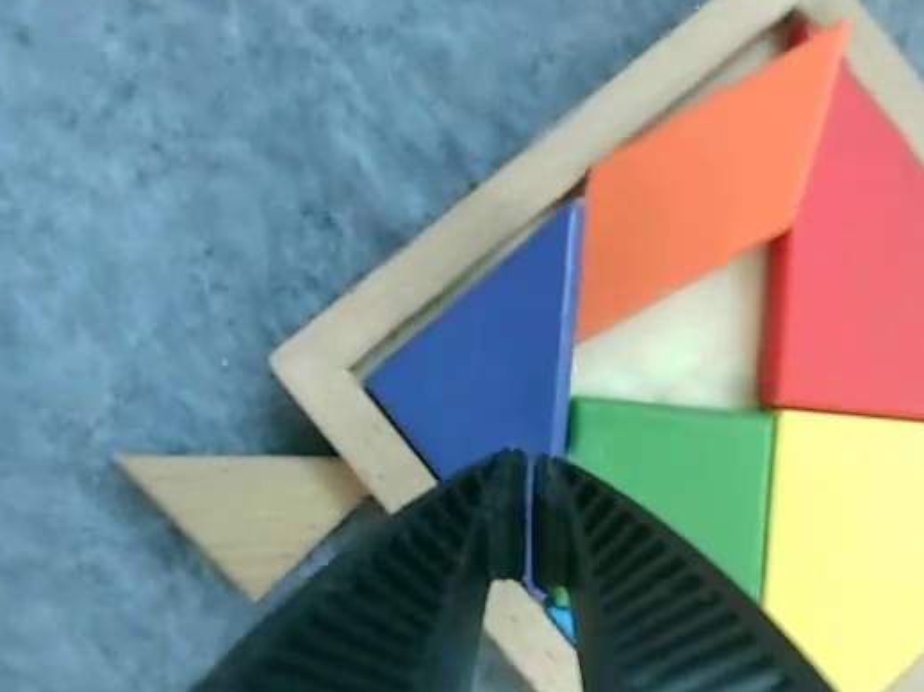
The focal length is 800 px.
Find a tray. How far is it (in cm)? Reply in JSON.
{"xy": [519, 170], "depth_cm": 14.0}
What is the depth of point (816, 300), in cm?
14.5
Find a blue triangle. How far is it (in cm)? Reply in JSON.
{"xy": [493, 361], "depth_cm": 13.5}
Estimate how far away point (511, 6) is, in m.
0.15
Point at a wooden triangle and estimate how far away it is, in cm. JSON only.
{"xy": [247, 509], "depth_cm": 14.1}
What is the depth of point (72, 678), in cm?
14.6
